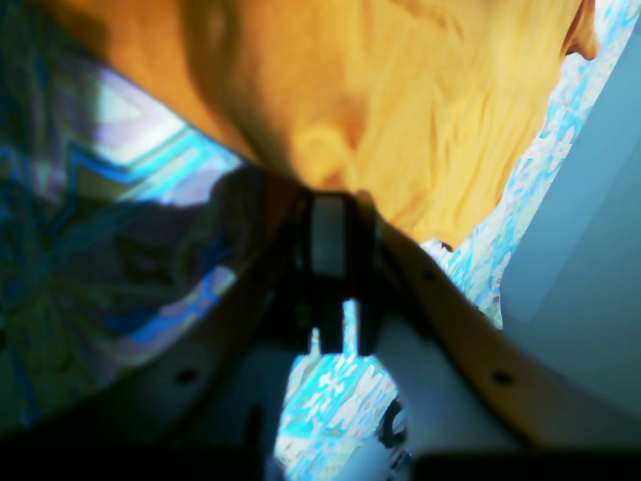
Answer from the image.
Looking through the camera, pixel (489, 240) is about 531 millimeters away.
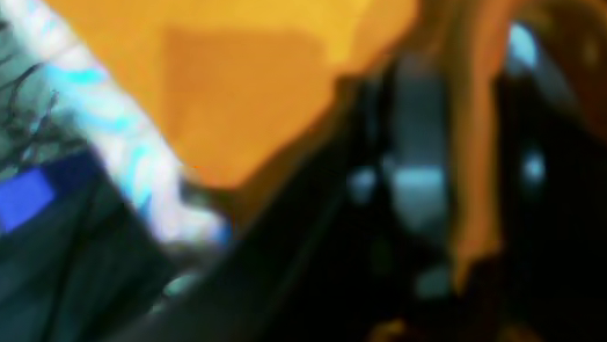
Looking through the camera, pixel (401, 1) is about 174 millimeters away.
